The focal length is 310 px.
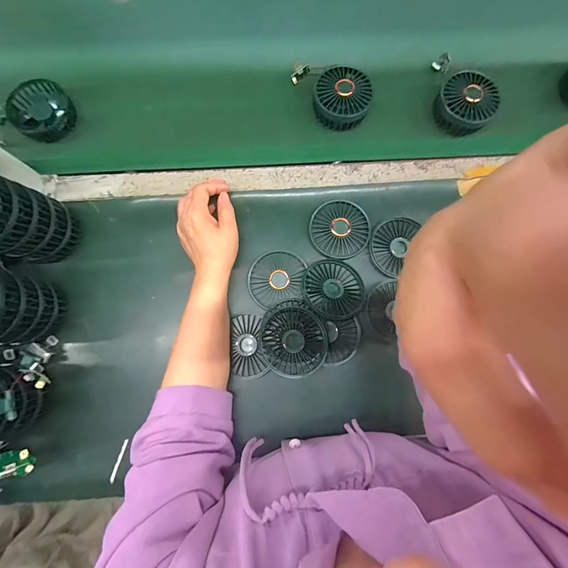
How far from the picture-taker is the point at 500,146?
0.55m

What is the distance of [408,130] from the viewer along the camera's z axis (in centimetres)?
53.9

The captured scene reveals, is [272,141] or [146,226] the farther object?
[272,141]

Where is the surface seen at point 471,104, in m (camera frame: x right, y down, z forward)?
(0.269, -0.257, 0.451)

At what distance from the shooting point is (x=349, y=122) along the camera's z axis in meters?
0.46

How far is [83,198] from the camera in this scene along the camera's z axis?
0.46m

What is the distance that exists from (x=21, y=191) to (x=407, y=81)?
1.830 ft

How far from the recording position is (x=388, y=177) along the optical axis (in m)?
0.47

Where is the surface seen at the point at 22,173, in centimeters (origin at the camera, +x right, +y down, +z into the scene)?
(-35.6, -15.1, 42.9)

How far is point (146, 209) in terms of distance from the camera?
456mm

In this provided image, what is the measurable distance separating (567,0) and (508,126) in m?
0.72

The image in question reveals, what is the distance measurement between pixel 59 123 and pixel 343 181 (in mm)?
428

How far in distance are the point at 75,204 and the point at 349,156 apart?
0.48 m

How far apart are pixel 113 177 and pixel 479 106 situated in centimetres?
54.2

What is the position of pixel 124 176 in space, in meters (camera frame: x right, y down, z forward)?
(-0.237, -0.159, 0.465)

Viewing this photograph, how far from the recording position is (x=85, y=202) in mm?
448

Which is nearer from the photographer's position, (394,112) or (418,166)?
(418,166)

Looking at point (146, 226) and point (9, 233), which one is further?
point (146, 226)

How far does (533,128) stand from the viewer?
0.51 metres

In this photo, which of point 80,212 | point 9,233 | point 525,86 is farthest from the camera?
point 525,86

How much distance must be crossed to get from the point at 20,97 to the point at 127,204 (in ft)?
0.75

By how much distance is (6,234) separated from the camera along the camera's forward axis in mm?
346

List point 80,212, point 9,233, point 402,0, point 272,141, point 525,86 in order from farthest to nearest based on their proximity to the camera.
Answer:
point 272,141 → point 402,0 → point 525,86 → point 80,212 → point 9,233
